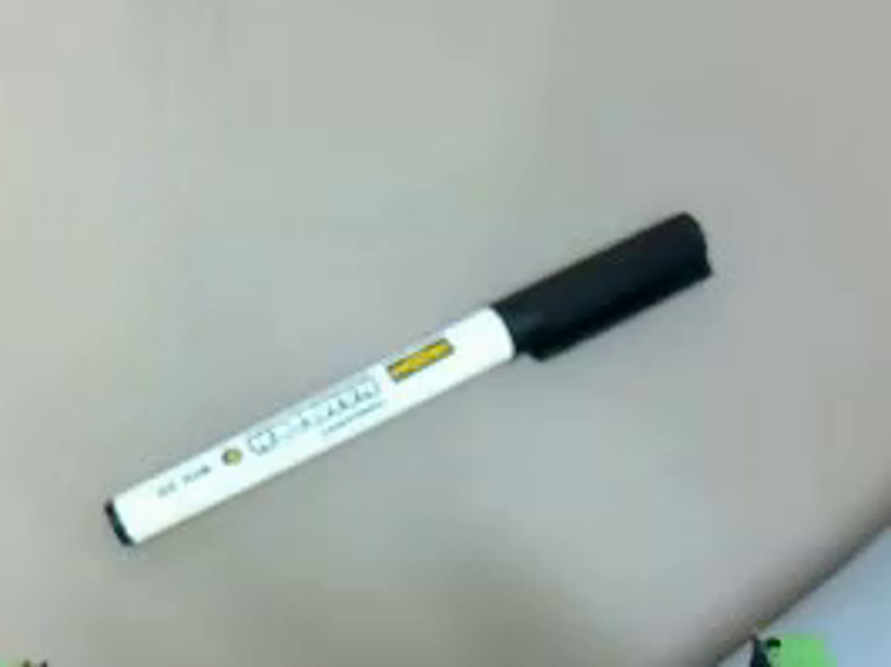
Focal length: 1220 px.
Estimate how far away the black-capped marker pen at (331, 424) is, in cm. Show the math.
Actual size ≈ 13.7 cm
Edge pixels: (119, 531), (700, 240)
Size in the image = √((700 − 119)² + (531 − 240)²) = 650 px
Depth = focal length × actual size ÷ size in the image = 1220 × 13.7 ÷ 650 = 25.7 cm
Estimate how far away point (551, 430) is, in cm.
25.7
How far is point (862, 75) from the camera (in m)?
0.28
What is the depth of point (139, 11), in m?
0.26
